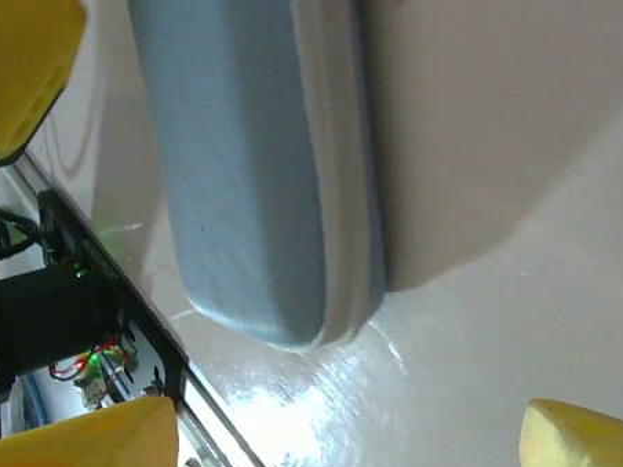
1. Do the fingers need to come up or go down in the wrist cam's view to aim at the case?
up
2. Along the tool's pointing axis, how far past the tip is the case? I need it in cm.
7.3 centimetres
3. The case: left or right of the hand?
left
